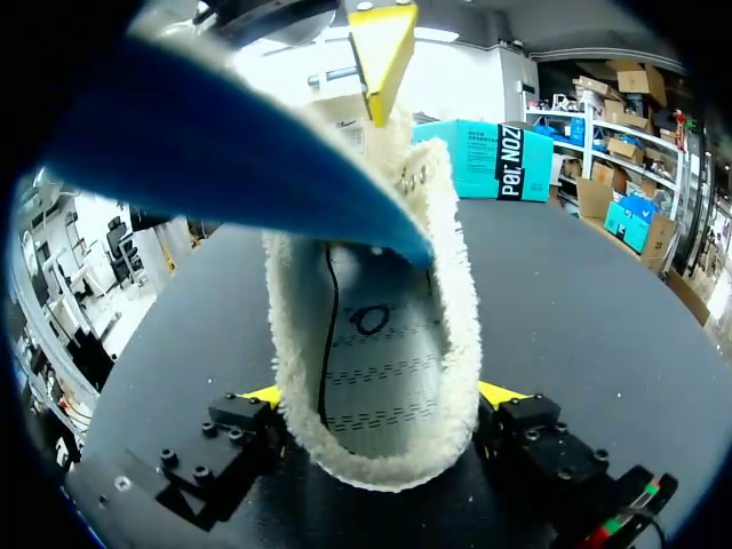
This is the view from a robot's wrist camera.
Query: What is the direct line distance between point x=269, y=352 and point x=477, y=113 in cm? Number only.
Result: 377.2
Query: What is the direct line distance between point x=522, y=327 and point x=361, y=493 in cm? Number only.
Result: 13.3
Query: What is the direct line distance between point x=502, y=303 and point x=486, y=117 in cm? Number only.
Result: 374.3
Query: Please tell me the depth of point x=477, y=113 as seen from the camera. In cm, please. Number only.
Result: 251.3
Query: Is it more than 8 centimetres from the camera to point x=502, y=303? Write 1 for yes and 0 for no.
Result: 1
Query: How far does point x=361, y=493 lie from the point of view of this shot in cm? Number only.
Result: 7.2
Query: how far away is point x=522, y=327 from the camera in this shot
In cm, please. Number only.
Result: 13.8
